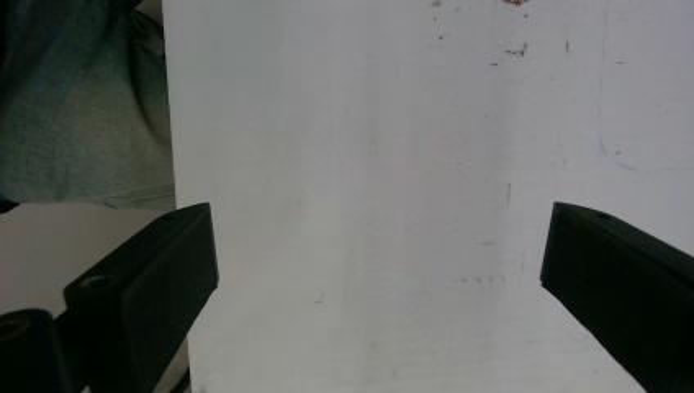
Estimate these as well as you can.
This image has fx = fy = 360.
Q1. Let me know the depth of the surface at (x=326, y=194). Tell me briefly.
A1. About 25.3 centimetres from the camera.

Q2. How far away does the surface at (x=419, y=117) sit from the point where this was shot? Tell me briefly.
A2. 24.8 centimetres or so.

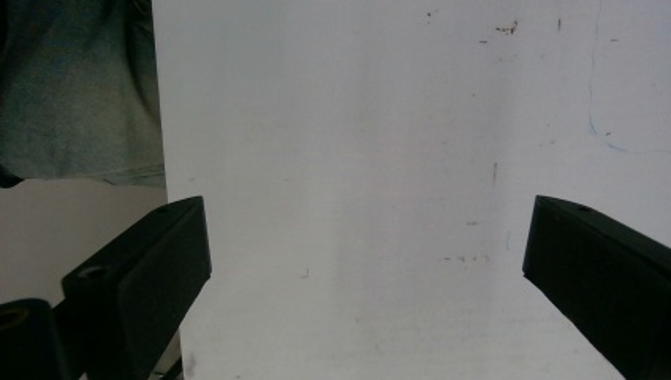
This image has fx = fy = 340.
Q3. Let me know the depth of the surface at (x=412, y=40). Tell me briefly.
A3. About 23.3 centimetres from the camera.

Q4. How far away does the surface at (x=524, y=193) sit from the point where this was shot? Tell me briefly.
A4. 24.9 centimetres or so.

